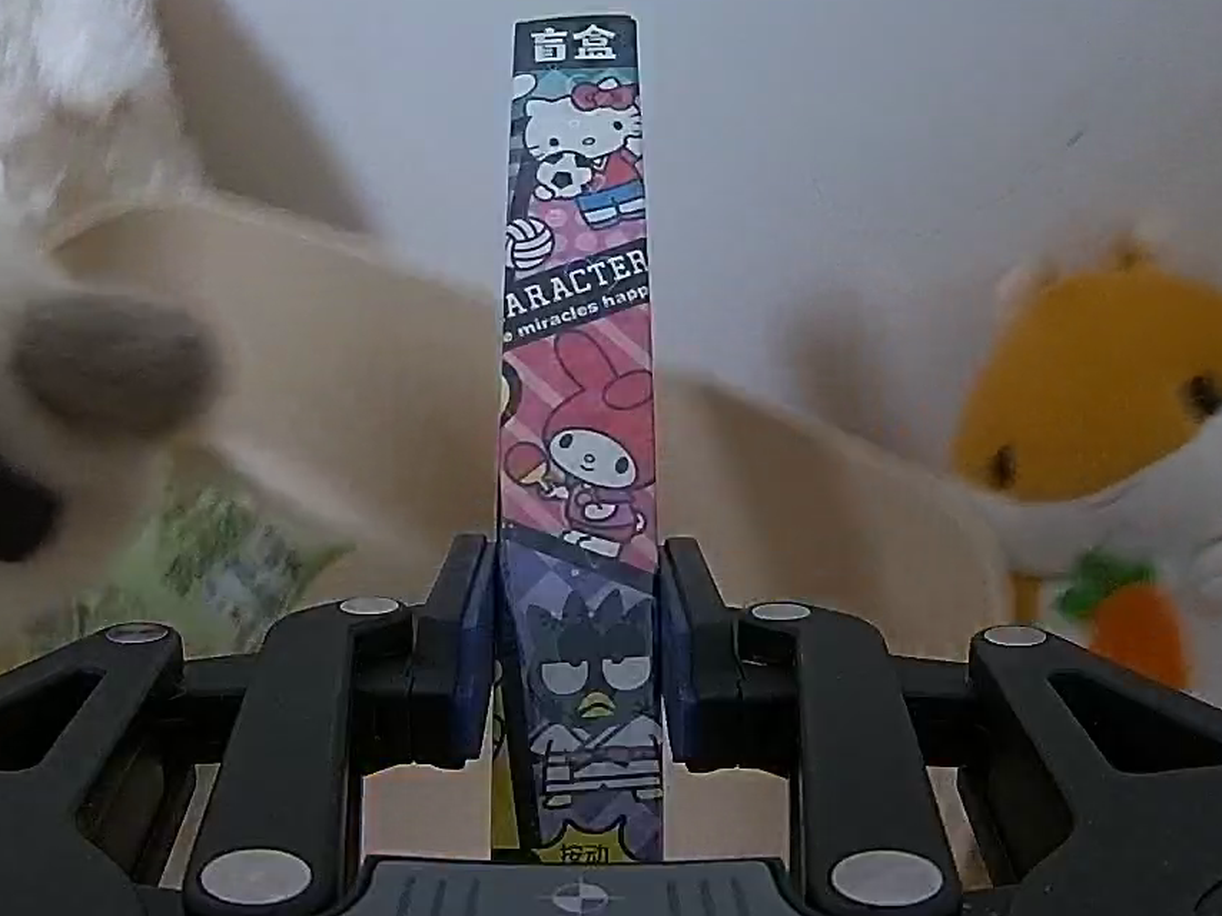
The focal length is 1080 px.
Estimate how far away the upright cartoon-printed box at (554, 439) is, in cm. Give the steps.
Physical size ≈ 1.9 cm
Edges: (498, 439), (654, 439)
Size in the image = 654 - 498 = 156 px
Depth = focal length * physical size / size in the image = 1080 * 1.9 / 156 = 13.2 cm
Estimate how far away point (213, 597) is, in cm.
28.5
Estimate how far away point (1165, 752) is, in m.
0.072
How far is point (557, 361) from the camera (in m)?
0.135
